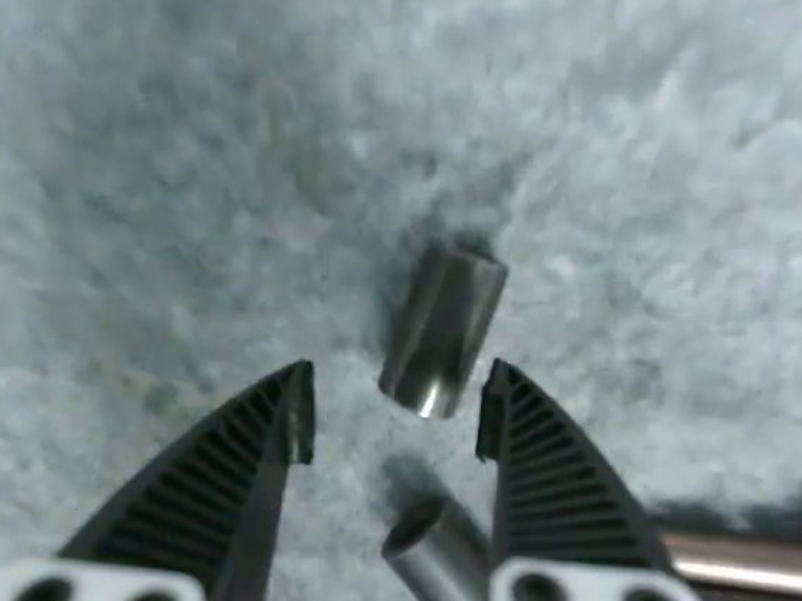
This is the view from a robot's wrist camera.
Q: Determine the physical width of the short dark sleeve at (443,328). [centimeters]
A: Best guess: 2.0 cm.
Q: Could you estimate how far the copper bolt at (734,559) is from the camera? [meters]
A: Somewhere near 0.130 m.
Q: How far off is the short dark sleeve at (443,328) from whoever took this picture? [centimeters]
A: Its depth is about 13.6 cm.
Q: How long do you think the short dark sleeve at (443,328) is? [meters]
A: Roughly 0.037 m at its longest.
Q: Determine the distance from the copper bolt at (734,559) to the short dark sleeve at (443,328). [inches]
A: They're about 3.0 in apart.
